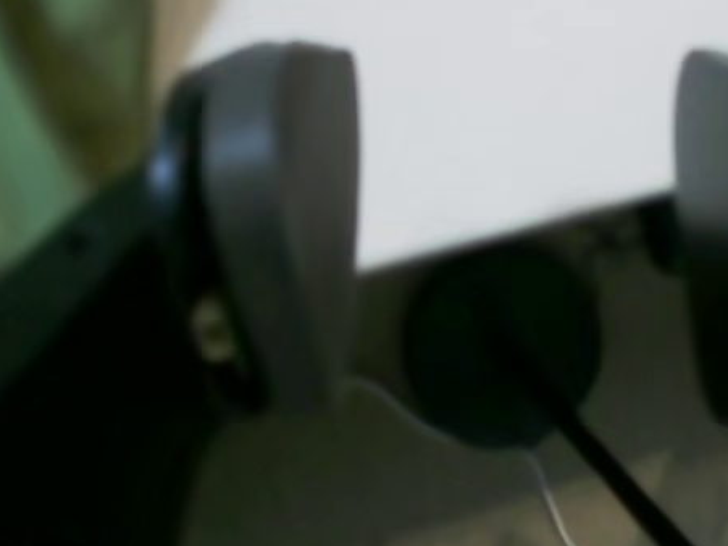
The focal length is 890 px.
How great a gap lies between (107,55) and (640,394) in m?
0.83

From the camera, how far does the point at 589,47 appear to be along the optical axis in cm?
15.6

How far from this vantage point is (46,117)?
0.15m

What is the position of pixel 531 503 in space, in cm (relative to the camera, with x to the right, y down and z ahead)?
(17.1, 22.8, 89.7)

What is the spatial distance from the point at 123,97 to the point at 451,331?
681mm

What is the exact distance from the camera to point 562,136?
160 millimetres

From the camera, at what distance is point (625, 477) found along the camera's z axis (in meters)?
0.57

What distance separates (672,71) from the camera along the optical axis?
0.522ft

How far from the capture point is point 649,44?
0.16m

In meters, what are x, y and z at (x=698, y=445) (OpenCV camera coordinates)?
(0.352, 0.181, 0.908)

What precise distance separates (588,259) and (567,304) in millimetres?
55

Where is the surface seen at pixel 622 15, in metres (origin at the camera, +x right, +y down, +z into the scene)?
(0.048, -0.048, 0.156)

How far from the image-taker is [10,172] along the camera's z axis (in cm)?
14.9

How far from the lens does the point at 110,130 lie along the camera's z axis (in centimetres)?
15.0

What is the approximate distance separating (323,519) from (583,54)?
0.77 metres

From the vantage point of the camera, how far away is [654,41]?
15.8 cm

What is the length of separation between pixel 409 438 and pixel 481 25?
737 millimetres
